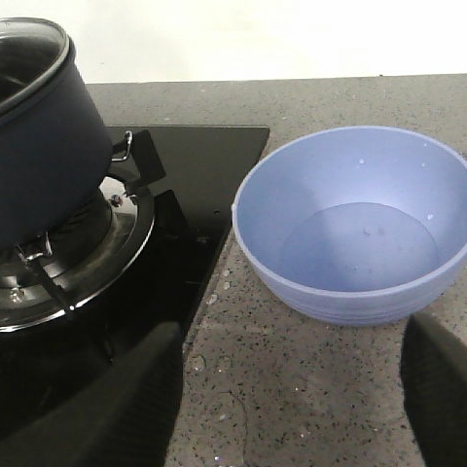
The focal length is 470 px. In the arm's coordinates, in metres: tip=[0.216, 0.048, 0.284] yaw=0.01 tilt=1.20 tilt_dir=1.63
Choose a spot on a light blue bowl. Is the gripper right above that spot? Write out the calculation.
Light blue bowl: at (359, 219)
Going straight down, the gripper lands: below the picture
Offset right in the picture ~ 0.030 m
Offset up in the picture ~ 0.190 m
Picture right, in the arm's axes = (cos(yaw), sin(yaw)) = (cos(0.01), sin(0.01)) = (1.000, 0.010)
Picture up, in the arm's axes = (-sin(yaw), cos(yaw)) = (-0.010, 1.000)
Move = offset right * picture right + offset up * picture up = 0.030 * (1.000, 0.010) + 0.190 * (-0.010, 1.000) = (0.028, 0.190) m
Goal = tip + move = (0.216, 0.048) + (0.028, 0.190) = (0.244, 0.238) m
Length of the move = sqrt(0.028**2 + 0.190**2) = 0.192 m
Lined up (within 0.02 m)? 0.192 >= 0.02, so no
